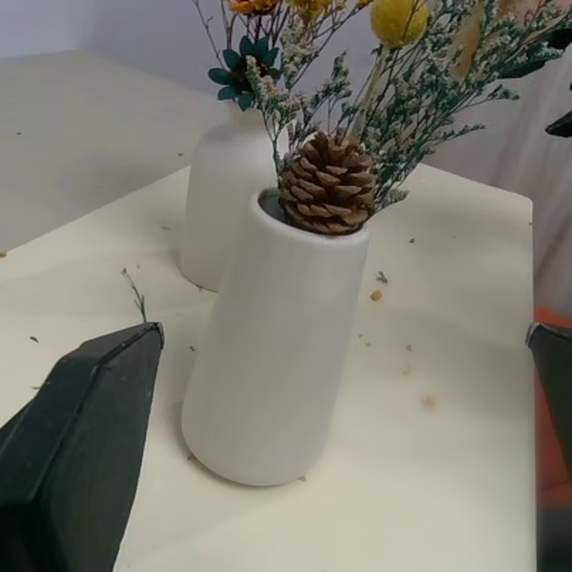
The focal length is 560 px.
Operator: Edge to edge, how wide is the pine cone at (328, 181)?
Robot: Roughly 4.0 centimetres.
